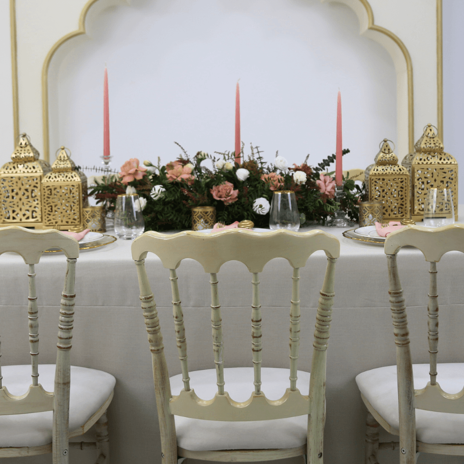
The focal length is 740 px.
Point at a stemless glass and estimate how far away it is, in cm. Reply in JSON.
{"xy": [128, 217], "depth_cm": 210.3}
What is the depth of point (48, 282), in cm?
186.2
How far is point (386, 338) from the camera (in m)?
1.86
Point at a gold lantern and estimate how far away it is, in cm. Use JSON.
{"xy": [430, 171], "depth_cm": 222.2}
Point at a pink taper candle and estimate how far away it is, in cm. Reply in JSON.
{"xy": [338, 144], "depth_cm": 221.8}
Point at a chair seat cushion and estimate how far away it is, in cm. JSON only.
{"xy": [244, 428], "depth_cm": 163.4}
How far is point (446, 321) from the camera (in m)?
1.85
